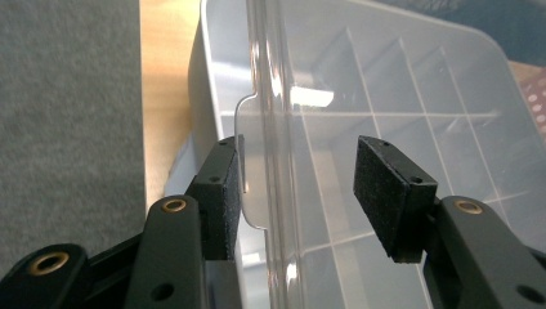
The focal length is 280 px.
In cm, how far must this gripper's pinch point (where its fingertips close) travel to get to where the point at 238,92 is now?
13.0

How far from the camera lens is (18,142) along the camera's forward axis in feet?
2.343

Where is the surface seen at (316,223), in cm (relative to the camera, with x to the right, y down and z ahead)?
(3.0, 4.8, 19.7)

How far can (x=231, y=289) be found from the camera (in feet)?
0.323

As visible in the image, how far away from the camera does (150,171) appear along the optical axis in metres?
0.203

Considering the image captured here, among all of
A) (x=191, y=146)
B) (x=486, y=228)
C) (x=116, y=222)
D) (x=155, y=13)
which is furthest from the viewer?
(x=116, y=222)

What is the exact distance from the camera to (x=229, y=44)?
0.207 meters

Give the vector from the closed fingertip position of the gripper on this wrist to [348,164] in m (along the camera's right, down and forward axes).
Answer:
(0.051, 0.006, 0.116)

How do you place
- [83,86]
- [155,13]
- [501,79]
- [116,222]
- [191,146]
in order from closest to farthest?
[191,146] → [155,13] → [501,79] → [116,222] → [83,86]

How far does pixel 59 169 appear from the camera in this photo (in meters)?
0.731

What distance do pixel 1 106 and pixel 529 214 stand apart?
106.9 cm

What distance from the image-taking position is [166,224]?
0.062 metres

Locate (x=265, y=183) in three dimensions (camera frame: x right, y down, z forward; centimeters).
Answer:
(-0.3, 1.0, 9.6)

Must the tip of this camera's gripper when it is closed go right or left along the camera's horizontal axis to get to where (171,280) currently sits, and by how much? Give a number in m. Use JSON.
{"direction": "left", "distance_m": 0.028}

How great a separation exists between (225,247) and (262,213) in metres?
0.023

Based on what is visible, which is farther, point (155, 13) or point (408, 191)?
point (155, 13)

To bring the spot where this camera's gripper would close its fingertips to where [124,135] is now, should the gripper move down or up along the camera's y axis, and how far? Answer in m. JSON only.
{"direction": "up", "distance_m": 0.058}

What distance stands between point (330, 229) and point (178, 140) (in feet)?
0.438

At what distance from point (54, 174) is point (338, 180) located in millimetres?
801

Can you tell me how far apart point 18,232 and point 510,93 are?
95.7 cm

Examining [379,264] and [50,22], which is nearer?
[379,264]

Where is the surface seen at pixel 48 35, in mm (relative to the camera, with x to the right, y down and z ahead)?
(-667, -354, 822)

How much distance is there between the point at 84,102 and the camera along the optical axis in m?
0.805

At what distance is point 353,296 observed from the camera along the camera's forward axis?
19.7 centimetres

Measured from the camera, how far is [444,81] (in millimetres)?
274
